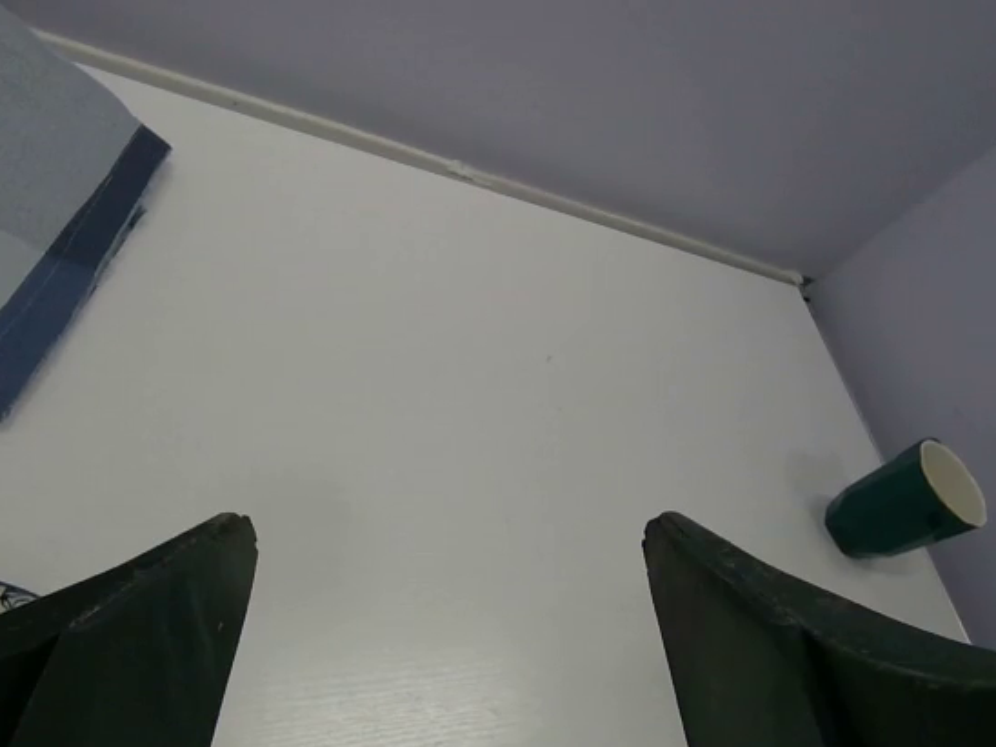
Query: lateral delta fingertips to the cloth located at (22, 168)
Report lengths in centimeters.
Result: left 26.4 cm
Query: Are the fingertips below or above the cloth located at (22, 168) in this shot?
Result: below
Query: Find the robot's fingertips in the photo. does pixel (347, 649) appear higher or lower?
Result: lower
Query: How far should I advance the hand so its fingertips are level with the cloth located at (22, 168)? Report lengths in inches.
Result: 12.3 in
